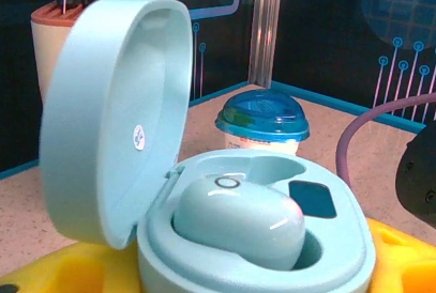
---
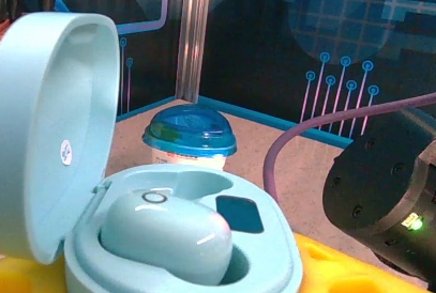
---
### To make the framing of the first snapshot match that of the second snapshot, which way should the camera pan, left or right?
Right.

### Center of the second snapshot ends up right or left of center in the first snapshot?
Right.

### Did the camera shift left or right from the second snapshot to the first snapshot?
Left.

